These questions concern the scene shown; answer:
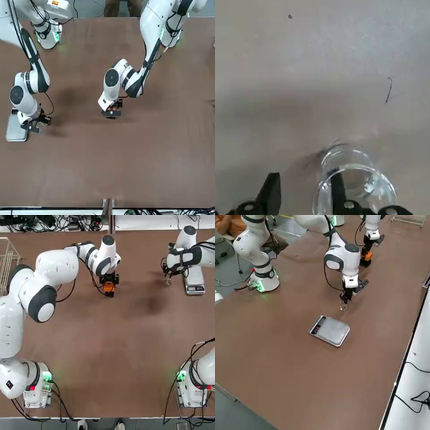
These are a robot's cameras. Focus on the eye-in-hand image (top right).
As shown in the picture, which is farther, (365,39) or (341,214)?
(365,39)

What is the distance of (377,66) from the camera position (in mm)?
192

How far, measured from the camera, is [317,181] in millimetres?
205

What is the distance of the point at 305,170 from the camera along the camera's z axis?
20.3cm

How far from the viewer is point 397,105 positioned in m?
0.196

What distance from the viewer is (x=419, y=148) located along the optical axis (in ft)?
0.659

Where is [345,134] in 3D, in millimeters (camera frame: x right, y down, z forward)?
(19, 22, 199)

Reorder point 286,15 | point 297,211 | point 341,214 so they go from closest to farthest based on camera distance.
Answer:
point 341,214
point 286,15
point 297,211

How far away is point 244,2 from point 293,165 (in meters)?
0.136

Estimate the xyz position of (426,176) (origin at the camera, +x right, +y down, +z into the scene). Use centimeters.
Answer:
(8.6, 5.7, 20.4)

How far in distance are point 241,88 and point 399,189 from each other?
0.155 meters

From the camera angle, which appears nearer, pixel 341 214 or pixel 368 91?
pixel 341 214

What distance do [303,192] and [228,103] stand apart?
0.317 ft

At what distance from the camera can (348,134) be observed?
19.9cm

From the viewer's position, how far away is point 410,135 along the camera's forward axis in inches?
7.85

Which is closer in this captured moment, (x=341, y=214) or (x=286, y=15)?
(x=341, y=214)

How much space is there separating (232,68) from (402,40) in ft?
0.446

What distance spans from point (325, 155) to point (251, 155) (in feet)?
0.200

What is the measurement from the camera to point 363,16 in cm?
18.6

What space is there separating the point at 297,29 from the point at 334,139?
0.092 meters

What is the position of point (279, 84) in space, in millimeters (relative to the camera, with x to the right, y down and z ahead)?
(-34, -19, 193)

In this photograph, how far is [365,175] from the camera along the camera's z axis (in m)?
0.203

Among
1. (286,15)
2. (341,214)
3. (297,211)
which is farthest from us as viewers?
(297,211)
